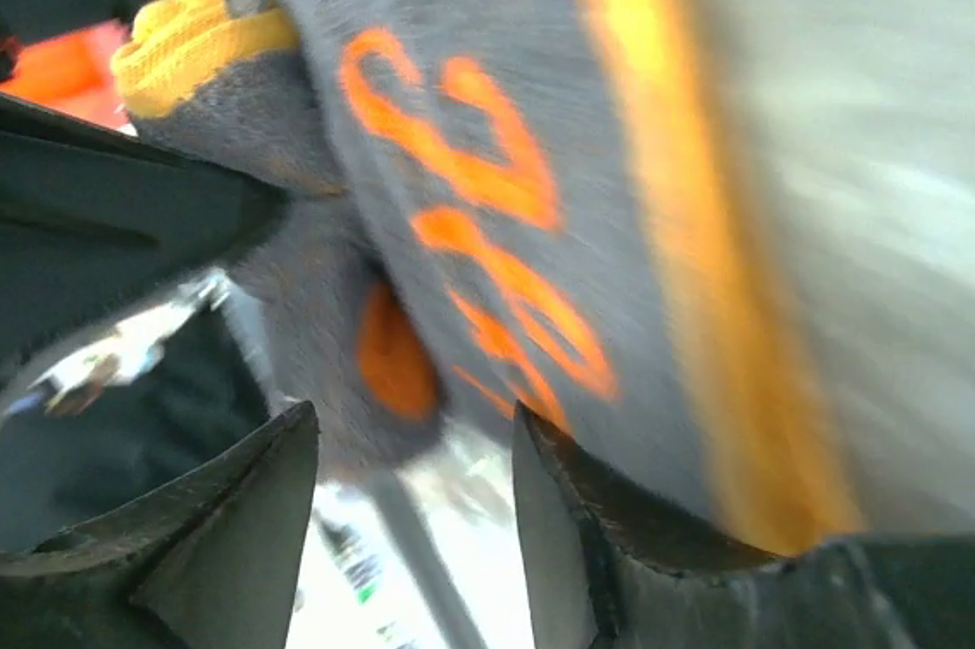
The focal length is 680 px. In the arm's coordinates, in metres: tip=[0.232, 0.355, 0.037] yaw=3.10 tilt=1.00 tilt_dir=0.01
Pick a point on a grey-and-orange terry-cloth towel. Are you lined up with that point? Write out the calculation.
Grey-and-orange terry-cloth towel: pixel (476, 104)
Where the gripper would land, going straight down: (497, 372)
Error right in the picture ≈ -0.011 m
Error up in the picture ≈ 0.066 m
Picture right, in the arm's axes = (cos(yaw), sin(yaw)) = (cos(3.10), sin(3.10)) = (-0.999, 0.042)
Picture up, in the arm's axes = (-sin(yaw), cos(yaw)) = (-0.042, -0.999)
Move = error right × picture right + error up × picture up = -0.011 × (-0.999, 0.042) + 0.066 × (-0.042, -0.999) = (0.008, -0.066) m
Target = tip + move = (0.232, 0.355) + (0.008, -0.066) = (0.240, 0.289) m
Distance to move = √(0.008² + (-0.066)²) = 0.066 m
Lined up (within 0.02 m)? 0.066 ≥ 0.02, so no
